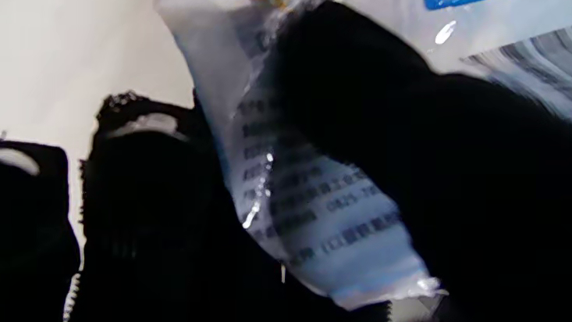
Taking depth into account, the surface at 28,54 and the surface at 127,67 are 14 centimeters apart.
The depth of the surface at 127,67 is 62 centimeters.
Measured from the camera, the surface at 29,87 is 55 centimeters away.
